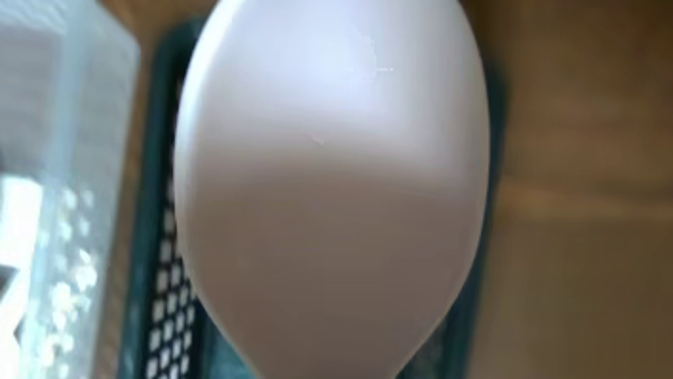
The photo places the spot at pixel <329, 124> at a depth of 8.7 centimeters.
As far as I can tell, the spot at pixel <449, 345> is 23.9 centimeters from the camera.
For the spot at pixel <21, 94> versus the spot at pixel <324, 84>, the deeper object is the spot at pixel <21, 94>.
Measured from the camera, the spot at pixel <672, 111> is 30.7 centimeters away.
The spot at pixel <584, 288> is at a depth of 31.0 centimeters.
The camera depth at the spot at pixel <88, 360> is 31.5 centimeters.
